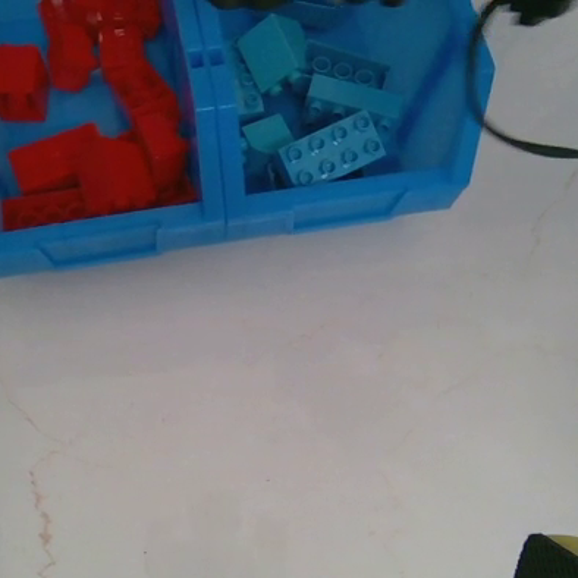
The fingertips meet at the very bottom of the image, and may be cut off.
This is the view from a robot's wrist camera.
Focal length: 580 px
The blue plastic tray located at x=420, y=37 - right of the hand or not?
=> yes
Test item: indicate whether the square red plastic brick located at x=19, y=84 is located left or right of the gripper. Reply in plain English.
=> The side of the gripper that the square red plastic brick located at x=19, y=84 is on is the left.
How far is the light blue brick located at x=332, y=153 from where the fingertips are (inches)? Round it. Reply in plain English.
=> The Euclidean distance from the gripper fingertips to the light blue brick located at x=332, y=153 is 12in.
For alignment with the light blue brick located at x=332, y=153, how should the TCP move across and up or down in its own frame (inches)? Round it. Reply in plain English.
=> In the tool frame, pointing the fingers straight at the light blue brick located at x=332, y=153 calls for a shift of 3in right and 1in up.
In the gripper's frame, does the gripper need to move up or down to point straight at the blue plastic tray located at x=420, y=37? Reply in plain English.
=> In the gripper frame, the vertical direction toward the blue plastic tray located at x=420, y=37 is up.
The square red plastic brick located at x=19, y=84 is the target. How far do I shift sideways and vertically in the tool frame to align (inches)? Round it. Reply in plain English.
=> To line the gripper up with the square red plastic brick located at x=19, y=84 in its own frame, it should move 6in left and 3in up.
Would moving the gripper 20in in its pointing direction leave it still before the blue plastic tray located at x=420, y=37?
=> no
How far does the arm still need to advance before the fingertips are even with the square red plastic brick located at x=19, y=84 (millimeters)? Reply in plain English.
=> For the fingertips to be even with the square red plastic brick located at x=19, y=84, the arm must advance 357mm.
